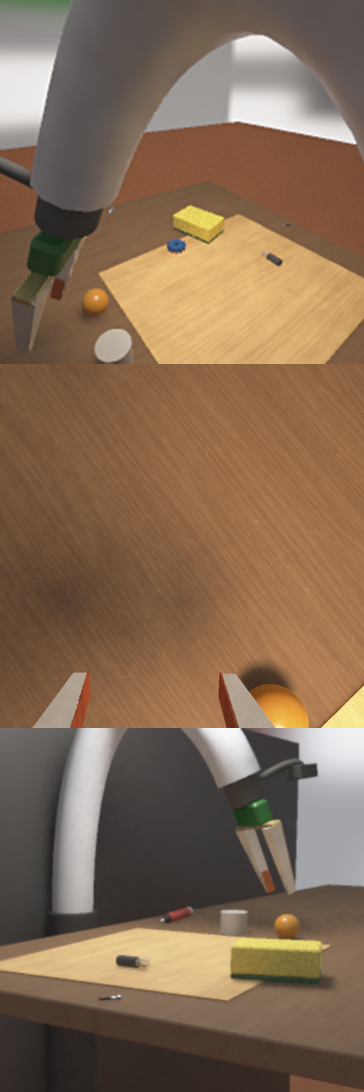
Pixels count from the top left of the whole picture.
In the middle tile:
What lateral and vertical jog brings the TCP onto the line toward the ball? right: 7.5 cm and down: 3.3 cm
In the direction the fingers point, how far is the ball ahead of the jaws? 2.5 cm
